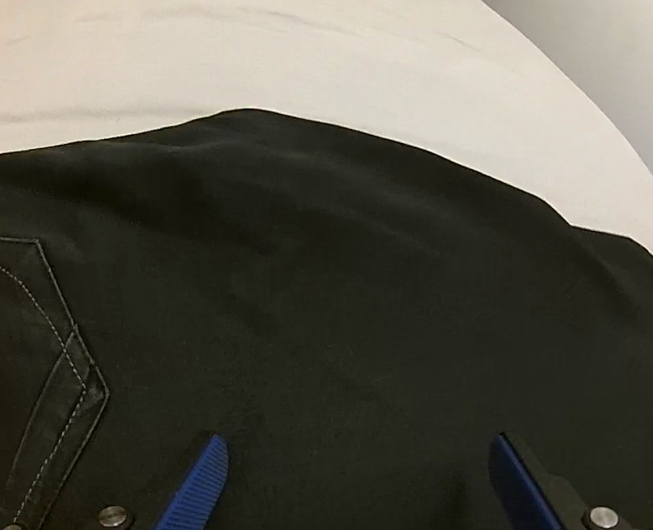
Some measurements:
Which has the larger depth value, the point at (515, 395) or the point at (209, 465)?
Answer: It would be the point at (515, 395).
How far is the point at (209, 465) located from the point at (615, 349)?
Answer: Around 0.206 m.
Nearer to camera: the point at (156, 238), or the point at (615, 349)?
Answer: The point at (156, 238), I think.
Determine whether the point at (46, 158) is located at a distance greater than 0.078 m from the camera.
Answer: yes
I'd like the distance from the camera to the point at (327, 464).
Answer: 0.118 m from the camera.
